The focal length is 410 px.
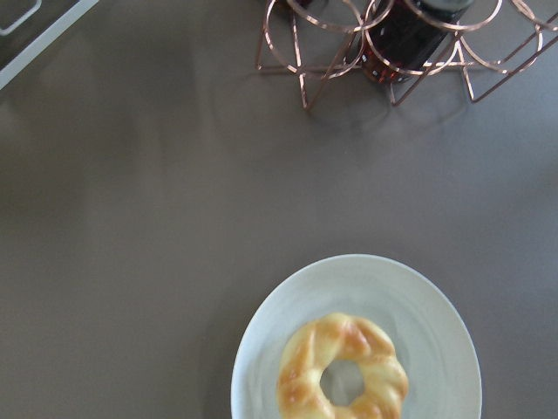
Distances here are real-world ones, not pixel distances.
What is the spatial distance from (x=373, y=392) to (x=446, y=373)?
6.7 cm

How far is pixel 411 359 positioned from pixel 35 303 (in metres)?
0.30

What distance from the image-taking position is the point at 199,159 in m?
0.35

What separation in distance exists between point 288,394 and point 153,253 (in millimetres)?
150

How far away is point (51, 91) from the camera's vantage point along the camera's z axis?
34.2cm

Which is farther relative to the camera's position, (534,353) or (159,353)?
(534,353)

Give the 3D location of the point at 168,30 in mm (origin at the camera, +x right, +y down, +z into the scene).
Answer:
(-103, -168, 376)

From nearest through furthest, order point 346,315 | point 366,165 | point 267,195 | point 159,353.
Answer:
1. point 159,353
2. point 346,315
3. point 267,195
4. point 366,165

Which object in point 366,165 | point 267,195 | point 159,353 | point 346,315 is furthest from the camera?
point 366,165

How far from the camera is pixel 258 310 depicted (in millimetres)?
308

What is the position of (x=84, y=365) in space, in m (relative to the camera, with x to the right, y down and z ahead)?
(-0.144, 0.113, 0.299)

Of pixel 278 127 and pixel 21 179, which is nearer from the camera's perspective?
pixel 21 179

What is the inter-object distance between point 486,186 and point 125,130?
0.34m

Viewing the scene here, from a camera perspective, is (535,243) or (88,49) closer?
(88,49)

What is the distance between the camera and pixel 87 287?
31.2 centimetres

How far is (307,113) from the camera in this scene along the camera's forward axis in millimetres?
383

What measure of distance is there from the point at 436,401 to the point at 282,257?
170 millimetres

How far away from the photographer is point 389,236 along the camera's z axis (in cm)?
37.0

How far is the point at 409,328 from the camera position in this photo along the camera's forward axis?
0.34 meters

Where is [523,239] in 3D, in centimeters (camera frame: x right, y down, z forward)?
(23.9, 2.7, 39.6)

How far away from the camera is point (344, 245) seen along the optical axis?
1.182ft

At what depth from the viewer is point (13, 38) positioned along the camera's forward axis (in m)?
0.33

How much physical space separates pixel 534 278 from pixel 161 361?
347mm
